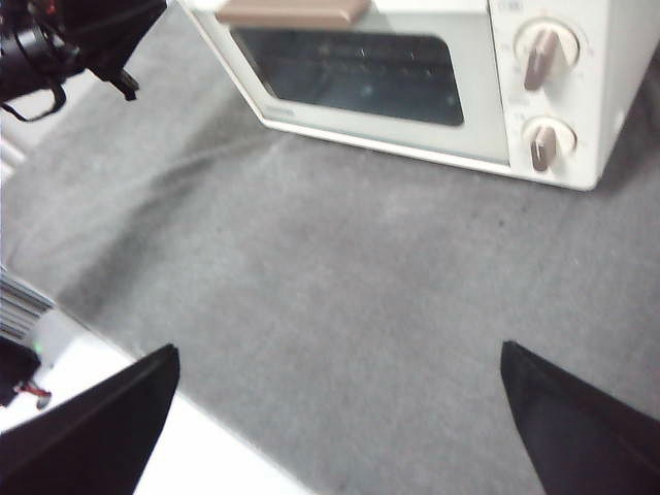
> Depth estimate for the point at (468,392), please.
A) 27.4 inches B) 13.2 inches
B
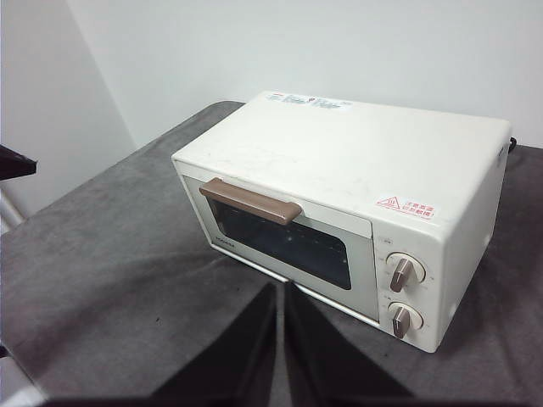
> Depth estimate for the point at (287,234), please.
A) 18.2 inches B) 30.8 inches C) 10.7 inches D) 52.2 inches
A
